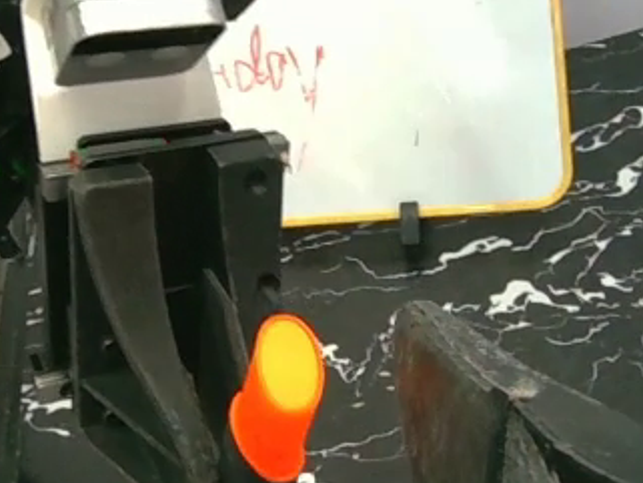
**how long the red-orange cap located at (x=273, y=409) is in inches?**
Roughly 1.6 inches

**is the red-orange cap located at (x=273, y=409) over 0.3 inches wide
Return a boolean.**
True

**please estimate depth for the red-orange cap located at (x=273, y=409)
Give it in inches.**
Roughly 7.6 inches

